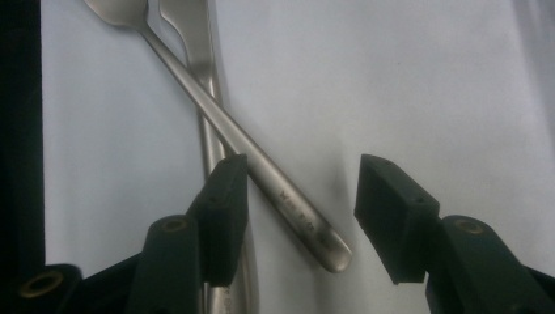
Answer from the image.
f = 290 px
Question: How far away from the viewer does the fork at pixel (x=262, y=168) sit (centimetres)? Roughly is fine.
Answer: about 11 centimetres

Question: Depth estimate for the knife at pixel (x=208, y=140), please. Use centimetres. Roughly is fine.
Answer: about 12 centimetres

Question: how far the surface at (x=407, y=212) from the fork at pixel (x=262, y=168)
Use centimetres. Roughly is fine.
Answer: about 6 centimetres

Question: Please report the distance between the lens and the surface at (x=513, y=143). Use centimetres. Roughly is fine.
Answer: about 12 centimetres

